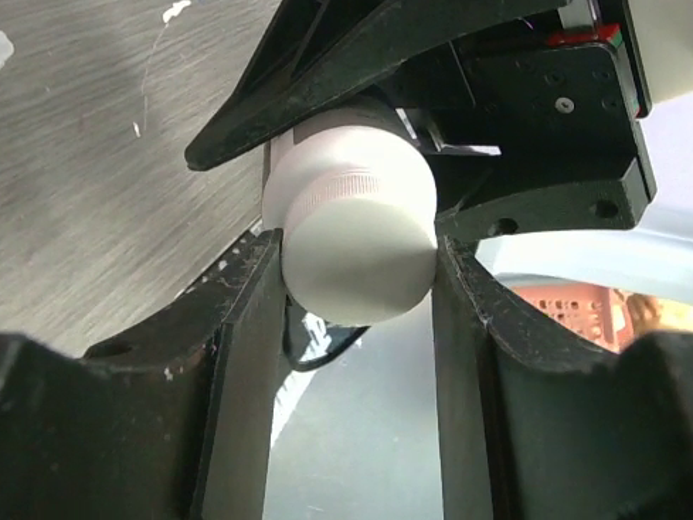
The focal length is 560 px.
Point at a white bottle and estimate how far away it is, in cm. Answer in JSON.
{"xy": [350, 191], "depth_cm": 13.0}
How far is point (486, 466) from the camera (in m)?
0.076
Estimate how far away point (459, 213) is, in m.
0.183
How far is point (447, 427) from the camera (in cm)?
10.7
